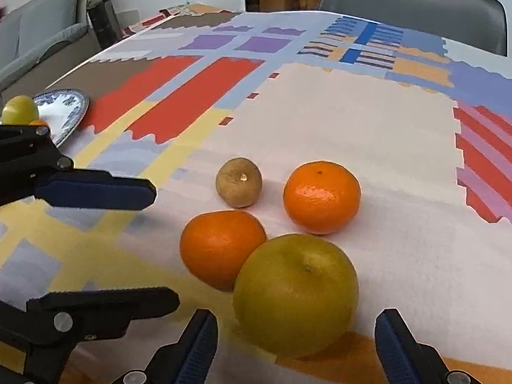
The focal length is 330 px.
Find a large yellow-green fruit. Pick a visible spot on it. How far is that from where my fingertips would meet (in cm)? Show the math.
Where the fingertips would meet: at (299, 318), depth ~ 12.9 cm
Large yellow-green fruit: at (295, 296), depth ~ 10.6 cm
Forward = object depth - fingertip depth = 10.6 - 12.9 = -2.3 cm
Right of the fingertips ~ -0.1 cm
Down from the fingertips ~ -1.4 cm
Total distance = sqrt(forward**2 + right**2 + down**2) = sqrt((-2.3)**2 + (-0.1)**2 + (-1.4)**2) = 2.7 cm
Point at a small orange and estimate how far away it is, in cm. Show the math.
Location: (322, 195)
Opposite edges: (295, 169), (348, 222)
Size in the image = sqrt((348 - 295)**2 + (222 - 169)**2) = 75 px
Actual size ~ 3.8 cm
Distance from the camera = focal length * actual size / size in the image = 330 * 3.8 / 75 = 16.7 cm
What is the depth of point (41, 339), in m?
0.076
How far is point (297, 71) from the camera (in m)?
0.321
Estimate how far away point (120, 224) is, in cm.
18.3
